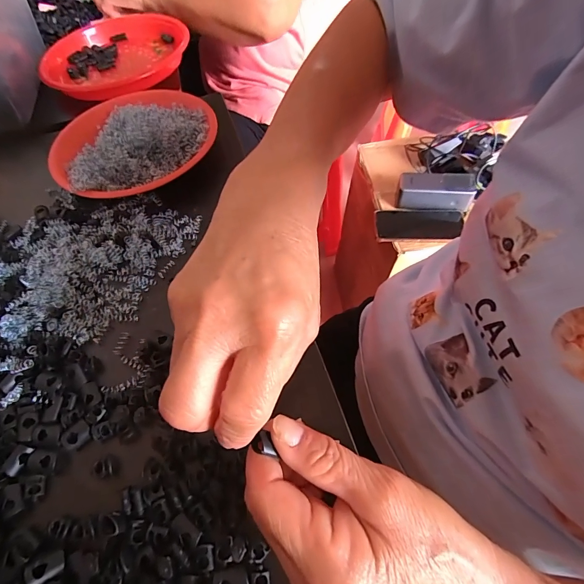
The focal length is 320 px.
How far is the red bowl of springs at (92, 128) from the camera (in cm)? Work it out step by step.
Endpoints: (48, 171), (215, 115)
Physical span ≈ 20.5 cm
Span in the image = √((215 − 48)² + (171 − 115)²) = 176 px
Depth = focal length × physical span ÷ span in the image = 320 × 20.5 ÷ 176 = 37.3 cm
